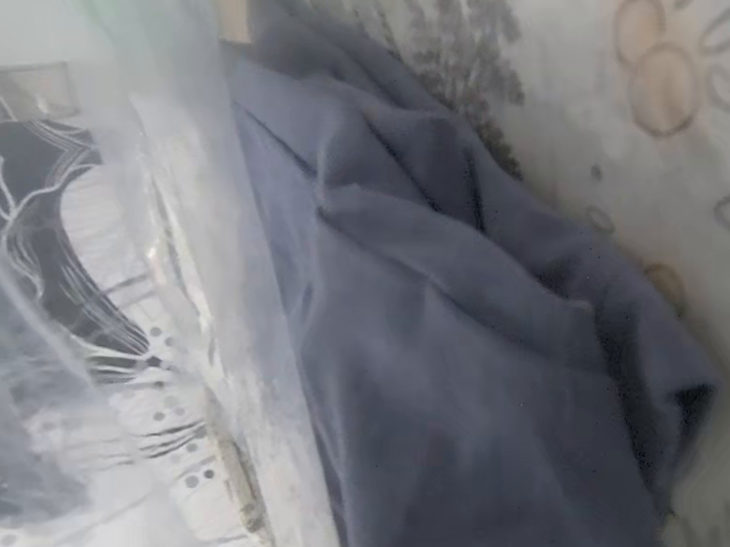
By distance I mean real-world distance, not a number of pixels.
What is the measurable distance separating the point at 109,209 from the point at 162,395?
0.604 ft

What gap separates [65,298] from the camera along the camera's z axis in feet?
2.372

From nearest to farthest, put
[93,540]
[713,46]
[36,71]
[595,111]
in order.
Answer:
[713,46]
[595,111]
[36,71]
[93,540]

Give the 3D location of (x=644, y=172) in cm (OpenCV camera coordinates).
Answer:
(3.6, -1.3, 7.8)

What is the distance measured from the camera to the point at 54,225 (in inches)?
28.61

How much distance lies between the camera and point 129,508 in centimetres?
72.2

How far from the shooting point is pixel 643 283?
79 mm

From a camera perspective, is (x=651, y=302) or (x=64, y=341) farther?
(x=64, y=341)

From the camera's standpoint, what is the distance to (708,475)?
0.077 metres

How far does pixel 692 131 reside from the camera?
70mm

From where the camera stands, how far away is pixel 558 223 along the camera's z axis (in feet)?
0.307

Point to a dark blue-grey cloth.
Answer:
(470, 390)

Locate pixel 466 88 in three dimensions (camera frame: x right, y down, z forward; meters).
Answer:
(0.019, -0.031, 0.117)

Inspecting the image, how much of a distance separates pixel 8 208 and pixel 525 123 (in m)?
0.709

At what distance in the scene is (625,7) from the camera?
0.077 m

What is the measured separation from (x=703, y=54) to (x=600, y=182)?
0.024m

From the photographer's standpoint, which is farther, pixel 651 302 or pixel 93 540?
pixel 93 540

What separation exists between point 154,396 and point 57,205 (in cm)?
19.7
